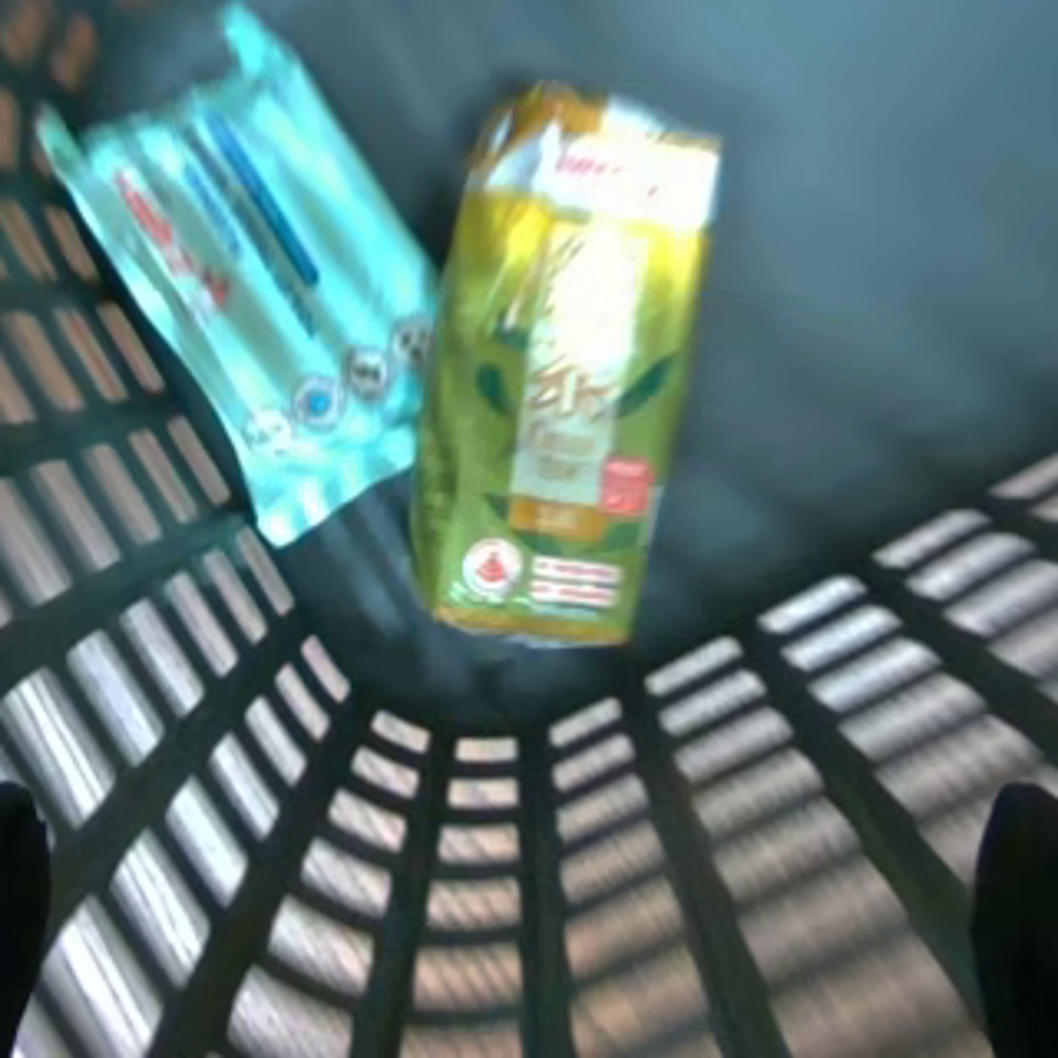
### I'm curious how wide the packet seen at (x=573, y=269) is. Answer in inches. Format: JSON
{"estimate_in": 2.5}

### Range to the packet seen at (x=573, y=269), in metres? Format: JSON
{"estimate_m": 0.265}

